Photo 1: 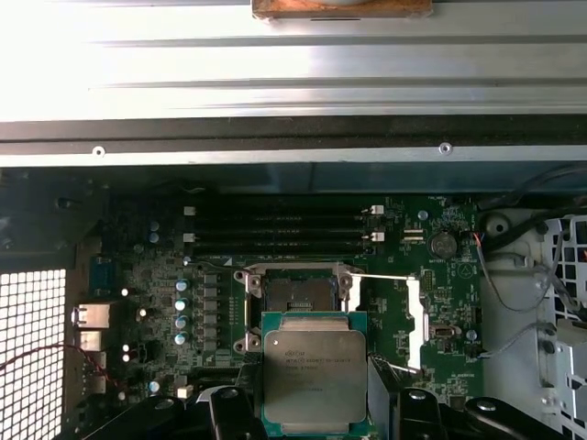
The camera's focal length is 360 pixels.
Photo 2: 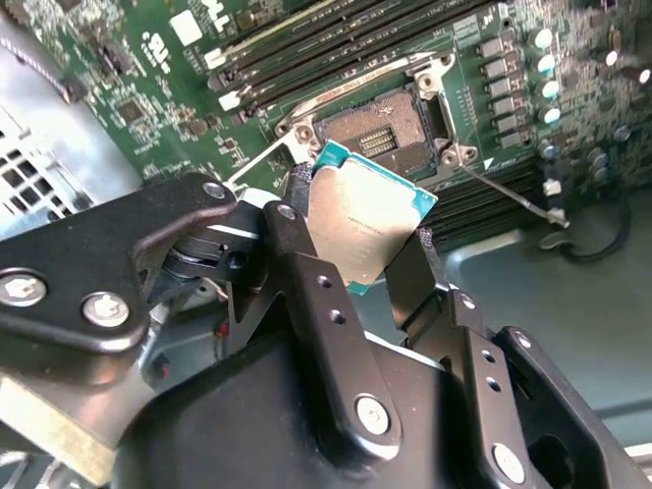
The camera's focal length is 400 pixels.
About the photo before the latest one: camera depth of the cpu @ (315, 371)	14.8cm
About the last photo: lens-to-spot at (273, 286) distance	9.1cm
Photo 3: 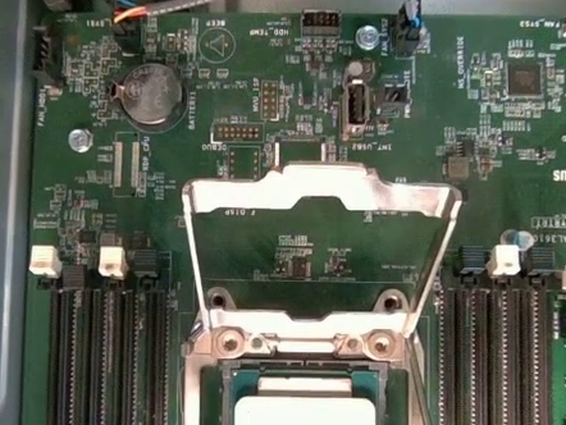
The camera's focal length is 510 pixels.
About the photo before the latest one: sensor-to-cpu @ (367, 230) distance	15.0cm
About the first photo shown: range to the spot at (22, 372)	21.7cm
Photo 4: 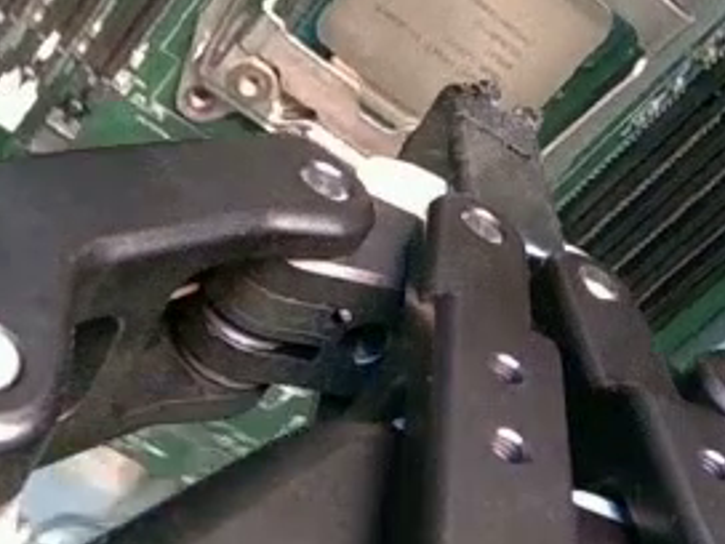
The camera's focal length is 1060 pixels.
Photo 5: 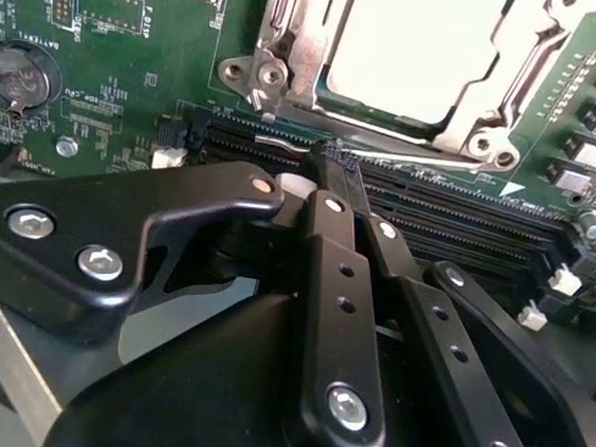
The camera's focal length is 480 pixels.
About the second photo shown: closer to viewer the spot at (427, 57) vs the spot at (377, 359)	The spot at (377, 359)
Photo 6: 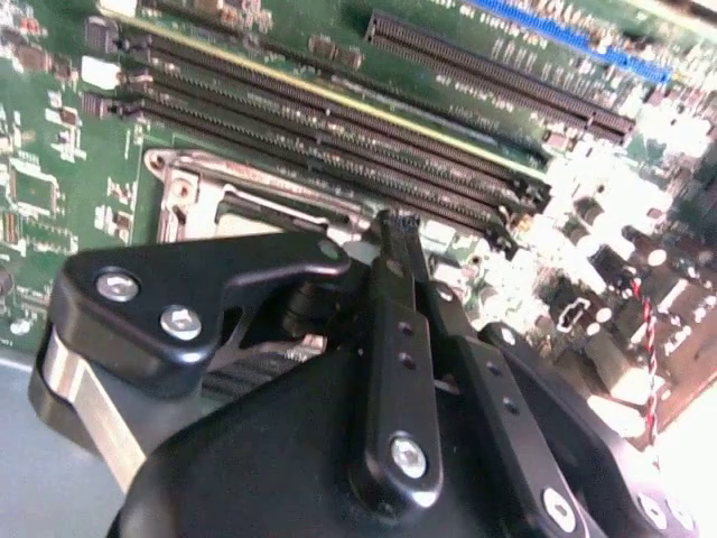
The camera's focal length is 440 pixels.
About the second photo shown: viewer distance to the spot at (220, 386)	6.1cm
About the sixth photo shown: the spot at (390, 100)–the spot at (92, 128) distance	10.8cm
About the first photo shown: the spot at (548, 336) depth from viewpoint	29.6cm
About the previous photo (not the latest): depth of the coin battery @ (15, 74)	15.1cm
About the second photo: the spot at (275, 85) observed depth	21.4cm
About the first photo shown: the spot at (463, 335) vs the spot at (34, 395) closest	The spot at (34, 395)
